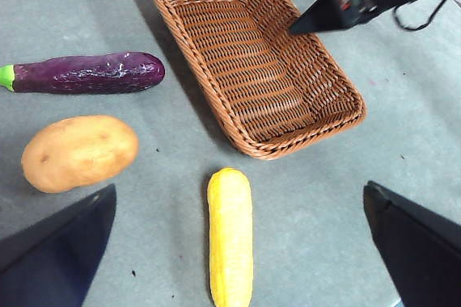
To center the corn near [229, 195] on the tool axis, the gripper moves 12 mm left and 116 mm down.
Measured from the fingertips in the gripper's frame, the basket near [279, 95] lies 51 mm right, 69 mm down and 359 mm forward.
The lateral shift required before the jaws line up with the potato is 131 mm left.
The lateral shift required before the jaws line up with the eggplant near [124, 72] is 122 mm left.
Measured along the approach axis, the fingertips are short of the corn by 187 mm.
